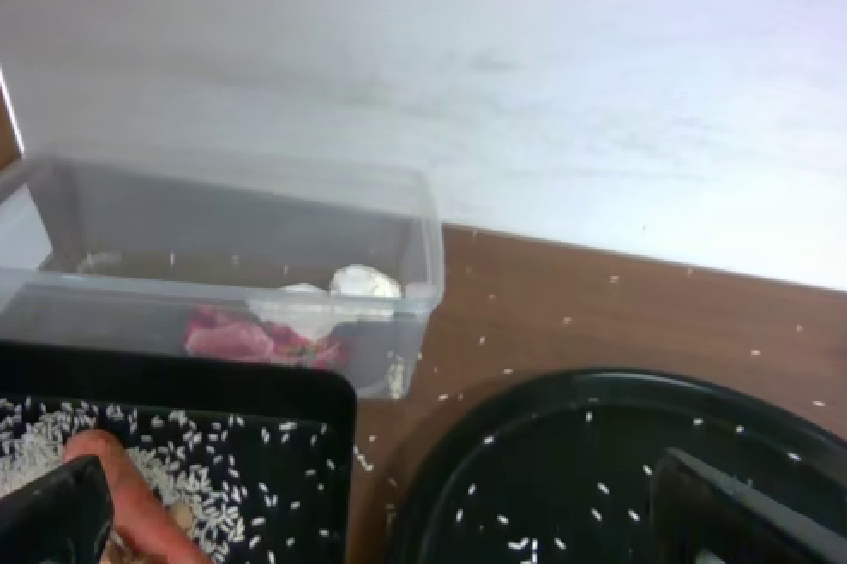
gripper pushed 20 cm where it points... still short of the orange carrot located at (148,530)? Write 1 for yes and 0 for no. 0
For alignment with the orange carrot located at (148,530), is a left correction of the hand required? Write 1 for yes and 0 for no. 1
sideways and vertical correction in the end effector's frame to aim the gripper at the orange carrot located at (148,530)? 11.6 cm to the left, then 15.8 cm down
